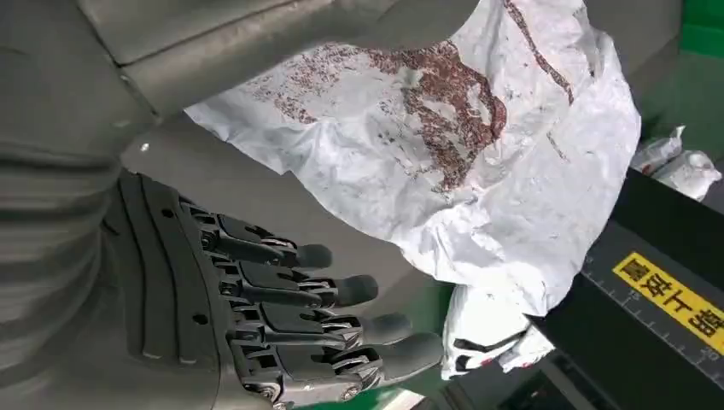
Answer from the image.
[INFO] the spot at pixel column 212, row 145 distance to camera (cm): 21.8
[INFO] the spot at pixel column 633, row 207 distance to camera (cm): 27.6
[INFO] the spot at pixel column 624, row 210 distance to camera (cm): 27.8
